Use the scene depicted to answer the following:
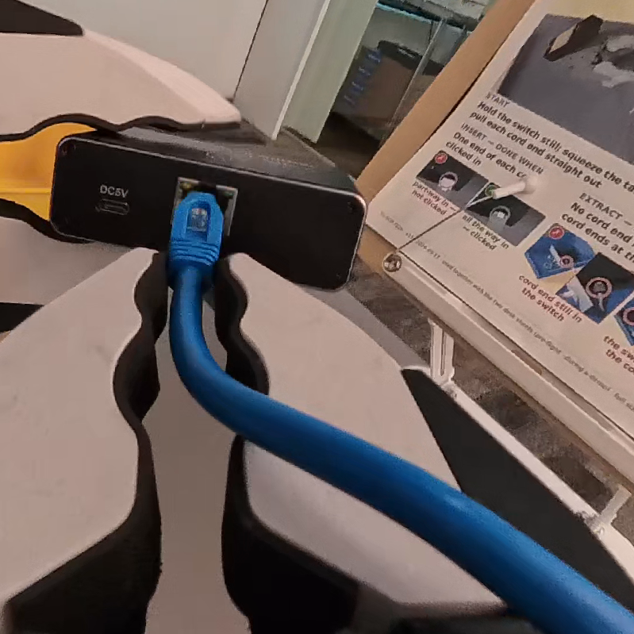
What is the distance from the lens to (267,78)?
3501 mm

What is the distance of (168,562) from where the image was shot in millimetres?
339

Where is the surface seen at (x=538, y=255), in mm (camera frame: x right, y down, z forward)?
(119, -35, 394)

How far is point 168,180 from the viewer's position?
16.6 cm

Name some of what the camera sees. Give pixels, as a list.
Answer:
- blue cord (387,477)

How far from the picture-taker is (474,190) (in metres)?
0.42

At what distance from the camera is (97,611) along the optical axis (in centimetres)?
6.8

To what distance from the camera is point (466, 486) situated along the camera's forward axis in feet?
0.27

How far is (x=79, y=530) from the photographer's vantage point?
0.224ft

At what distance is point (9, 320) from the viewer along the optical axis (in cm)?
17.9
